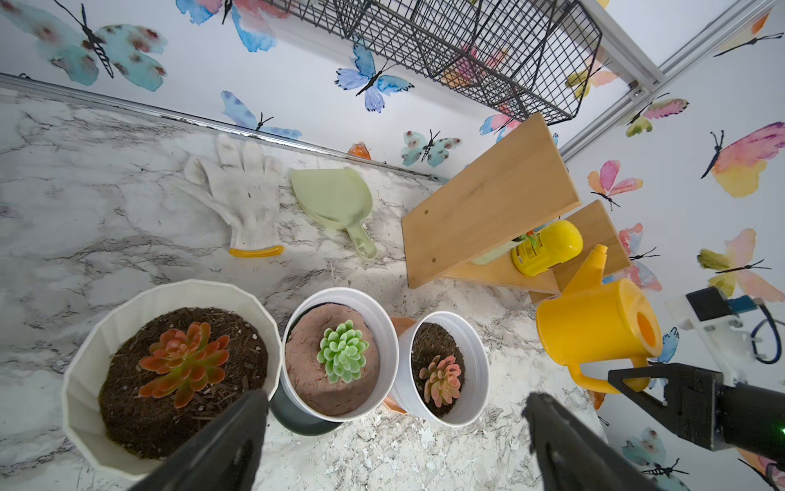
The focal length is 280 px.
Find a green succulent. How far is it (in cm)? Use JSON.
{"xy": [342, 345], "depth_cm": 29.6}
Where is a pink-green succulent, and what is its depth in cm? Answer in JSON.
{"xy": [442, 384], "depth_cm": 35.6}
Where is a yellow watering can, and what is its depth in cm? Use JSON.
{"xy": [595, 324], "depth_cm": 32.9}
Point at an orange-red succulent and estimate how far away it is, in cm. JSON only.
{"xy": [189, 360], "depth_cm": 23.5}
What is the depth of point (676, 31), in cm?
53.7
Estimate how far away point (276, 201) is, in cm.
44.8
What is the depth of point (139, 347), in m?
0.246
